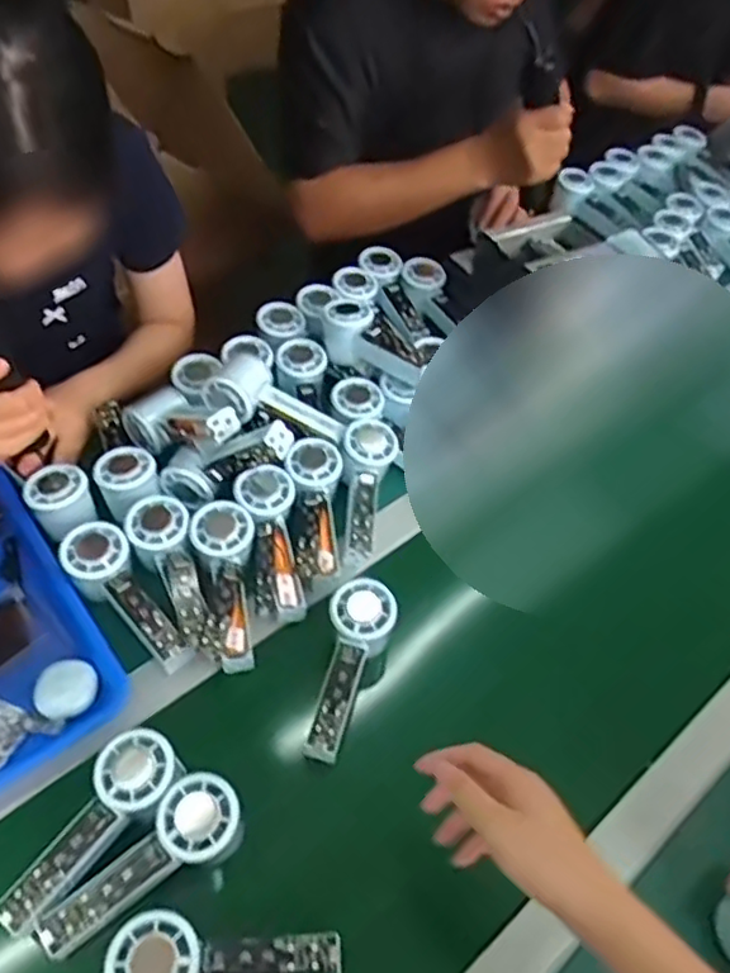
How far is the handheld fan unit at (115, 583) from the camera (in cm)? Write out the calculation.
Opposite edges: (76, 527), (176, 669)
Actual span ~ 15.6 cm
Apparent span = sqrt((176 - 76)**2 + (669 - 527)**2) = 174 px
Focal length ~ 720 px
Distance = focal length * actual span / apparent span = 720 * 15.6 / 174 = 64.6 cm
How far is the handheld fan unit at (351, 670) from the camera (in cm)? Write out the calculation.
Opposite edges: (367, 577), (334, 763)
Actual span ~ 16.3 cm
Apparent span = sqrt((367 - 334)**2 + (763 - 577)**2) = 189 px
Distance = focal length * actual span / apparent span = 720 * 16.3 / 189 = 62.1 cm
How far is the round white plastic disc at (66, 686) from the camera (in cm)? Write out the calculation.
Opposite edges: (33, 689), (99, 689)
Actual span ~ 5.5 cm
Apparent span = 99 - 33 = 66 px
Distance = focal length * actual span / apparent span = 720 * 5.5 / 66 = 60.0 cm
